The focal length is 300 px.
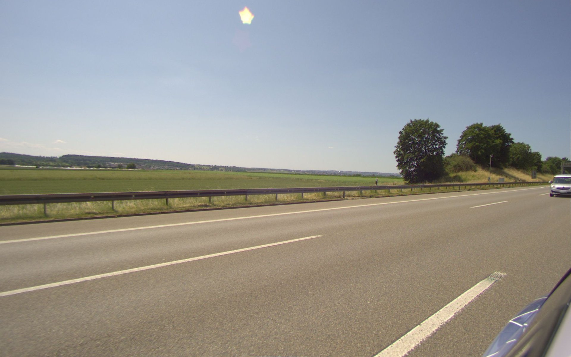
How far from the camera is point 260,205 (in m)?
14.5

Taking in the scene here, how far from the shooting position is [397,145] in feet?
199

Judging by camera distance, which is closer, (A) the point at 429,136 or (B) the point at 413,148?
(A) the point at 429,136

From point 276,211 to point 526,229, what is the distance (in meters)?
8.18

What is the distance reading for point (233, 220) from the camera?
989 cm

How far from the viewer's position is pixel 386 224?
9078 mm

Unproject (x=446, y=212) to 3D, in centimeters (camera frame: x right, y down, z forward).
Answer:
(684, 149, 1226)

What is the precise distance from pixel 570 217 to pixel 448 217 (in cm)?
477

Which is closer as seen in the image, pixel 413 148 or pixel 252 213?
pixel 252 213

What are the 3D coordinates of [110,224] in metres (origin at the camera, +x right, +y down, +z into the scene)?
(-5.21, 1.43, 8.95)

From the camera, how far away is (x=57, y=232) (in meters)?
7.65

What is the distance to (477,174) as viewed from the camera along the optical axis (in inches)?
2313

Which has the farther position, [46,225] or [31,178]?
[31,178]

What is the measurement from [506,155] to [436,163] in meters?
28.6

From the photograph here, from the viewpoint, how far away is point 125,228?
8368mm

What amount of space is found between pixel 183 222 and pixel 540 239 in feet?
31.6

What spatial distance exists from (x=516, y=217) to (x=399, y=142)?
56300 millimetres

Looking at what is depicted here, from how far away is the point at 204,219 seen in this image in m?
10.00

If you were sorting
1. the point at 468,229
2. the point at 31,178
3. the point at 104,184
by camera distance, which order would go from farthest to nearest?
the point at 31,178 → the point at 104,184 → the point at 468,229

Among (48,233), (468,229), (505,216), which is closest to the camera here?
(48,233)

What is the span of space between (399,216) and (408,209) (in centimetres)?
266

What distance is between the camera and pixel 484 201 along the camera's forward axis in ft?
57.9

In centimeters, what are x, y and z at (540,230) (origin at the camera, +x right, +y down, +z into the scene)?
(726, 150, 827)
